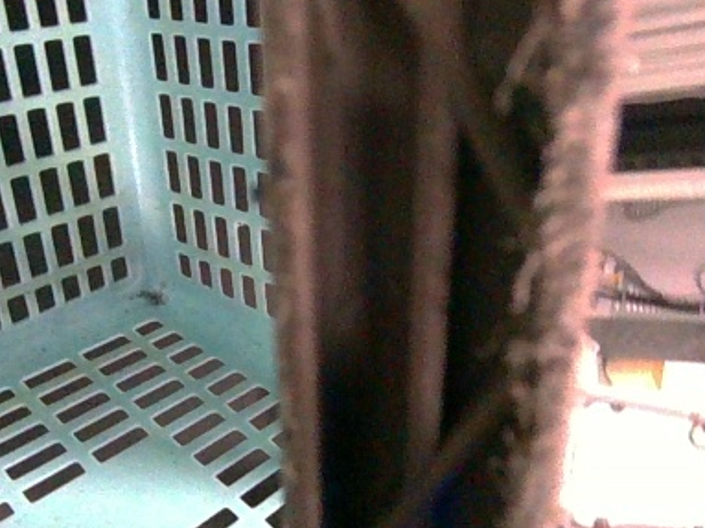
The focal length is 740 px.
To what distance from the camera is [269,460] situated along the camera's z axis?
0.308m

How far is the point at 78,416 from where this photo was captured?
0.319m

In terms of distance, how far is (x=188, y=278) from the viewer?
0.373 metres

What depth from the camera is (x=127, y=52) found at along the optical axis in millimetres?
332

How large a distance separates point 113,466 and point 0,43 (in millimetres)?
179

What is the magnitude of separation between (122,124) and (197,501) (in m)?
0.176

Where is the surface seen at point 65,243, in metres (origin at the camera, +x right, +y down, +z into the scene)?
(-0.135, -0.010, 0.342)

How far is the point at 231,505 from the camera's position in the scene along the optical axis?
0.287 meters

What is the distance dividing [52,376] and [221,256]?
98mm

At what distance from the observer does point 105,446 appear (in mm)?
307

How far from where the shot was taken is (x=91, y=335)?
0.364m

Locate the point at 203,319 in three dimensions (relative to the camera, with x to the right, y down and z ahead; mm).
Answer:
(-76, 28, 375)

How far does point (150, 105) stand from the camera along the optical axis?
34.3 centimetres

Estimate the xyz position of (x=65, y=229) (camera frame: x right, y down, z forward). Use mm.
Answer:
(-134, -16, 340)

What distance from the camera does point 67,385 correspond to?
336 millimetres
